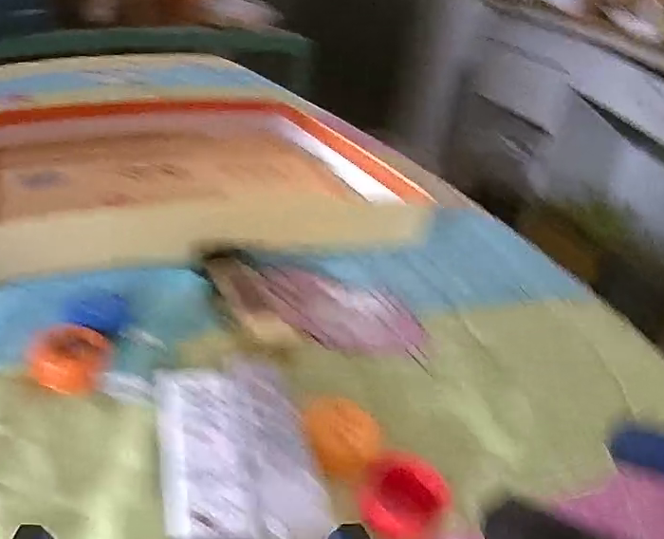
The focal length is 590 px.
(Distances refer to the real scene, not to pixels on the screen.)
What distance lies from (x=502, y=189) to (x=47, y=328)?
1.687 m

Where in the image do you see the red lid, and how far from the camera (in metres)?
(405, 496), 0.195 metres

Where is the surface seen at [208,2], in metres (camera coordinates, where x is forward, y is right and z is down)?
(1.206, -0.241, -0.614)

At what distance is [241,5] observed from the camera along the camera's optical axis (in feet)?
3.981

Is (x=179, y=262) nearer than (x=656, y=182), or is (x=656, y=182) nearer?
(x=179, y=262)

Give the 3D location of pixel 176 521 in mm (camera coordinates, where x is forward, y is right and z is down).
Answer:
(156, -44, 74)

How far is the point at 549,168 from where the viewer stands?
1.494 metres

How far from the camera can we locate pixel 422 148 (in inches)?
103.02

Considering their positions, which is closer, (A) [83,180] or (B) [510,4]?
(A) [83,180]

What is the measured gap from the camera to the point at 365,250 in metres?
0.357

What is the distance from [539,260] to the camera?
420mm

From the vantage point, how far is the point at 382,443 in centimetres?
21.8

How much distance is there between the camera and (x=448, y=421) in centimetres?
23.7

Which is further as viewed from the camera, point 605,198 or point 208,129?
point 605,198

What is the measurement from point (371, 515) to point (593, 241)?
1.387 metres

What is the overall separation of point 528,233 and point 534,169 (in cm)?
26.0

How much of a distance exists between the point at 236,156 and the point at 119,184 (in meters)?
0.117

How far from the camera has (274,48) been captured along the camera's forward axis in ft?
4.071
